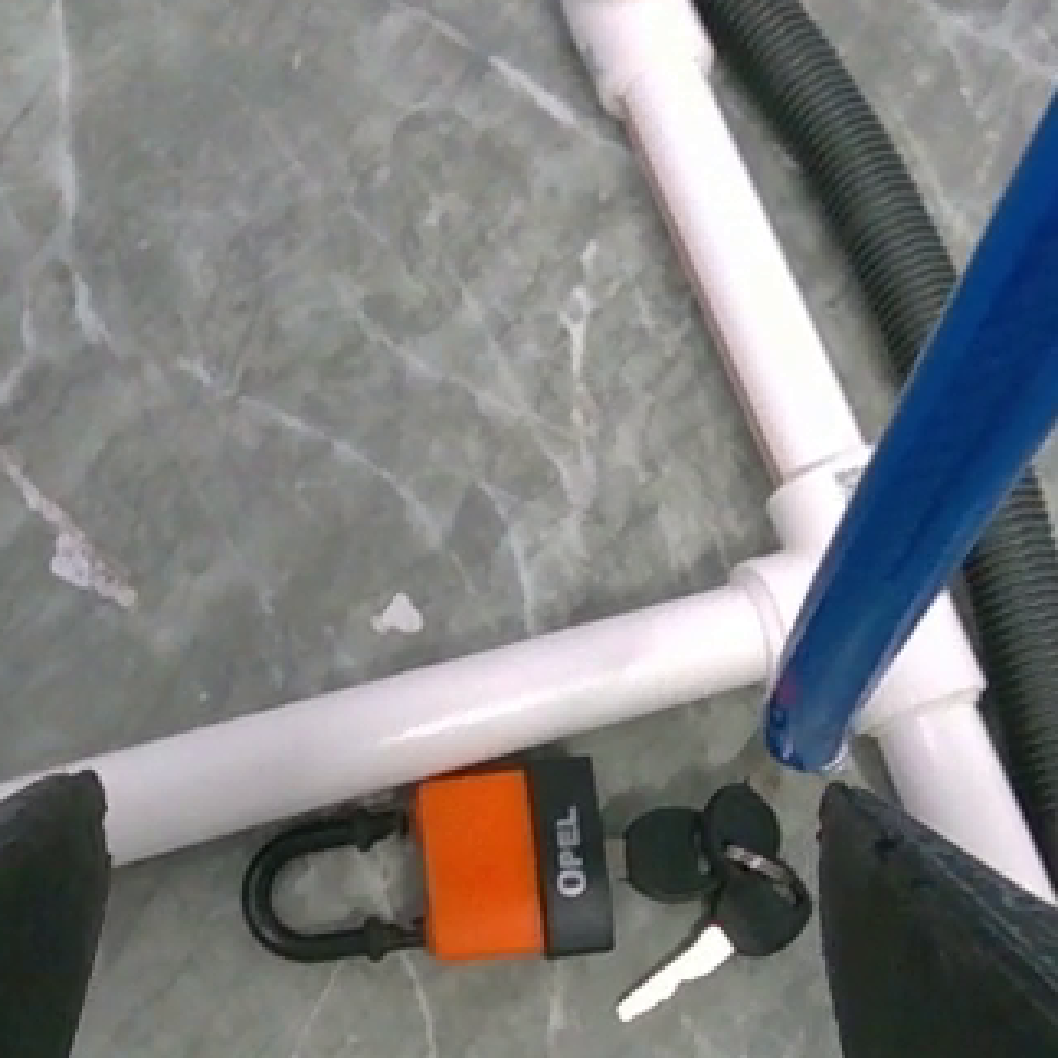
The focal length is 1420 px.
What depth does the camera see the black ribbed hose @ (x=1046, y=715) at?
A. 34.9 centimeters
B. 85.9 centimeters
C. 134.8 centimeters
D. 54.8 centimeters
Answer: A
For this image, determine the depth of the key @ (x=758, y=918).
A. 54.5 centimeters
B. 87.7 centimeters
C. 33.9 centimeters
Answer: C
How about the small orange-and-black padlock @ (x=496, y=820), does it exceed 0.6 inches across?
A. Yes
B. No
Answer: A
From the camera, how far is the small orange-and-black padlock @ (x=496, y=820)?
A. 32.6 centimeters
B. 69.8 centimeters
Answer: A
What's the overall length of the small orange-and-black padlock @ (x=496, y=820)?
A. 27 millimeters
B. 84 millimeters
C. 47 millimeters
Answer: B
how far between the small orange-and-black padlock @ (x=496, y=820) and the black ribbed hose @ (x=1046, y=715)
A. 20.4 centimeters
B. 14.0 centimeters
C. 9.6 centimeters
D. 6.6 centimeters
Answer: B
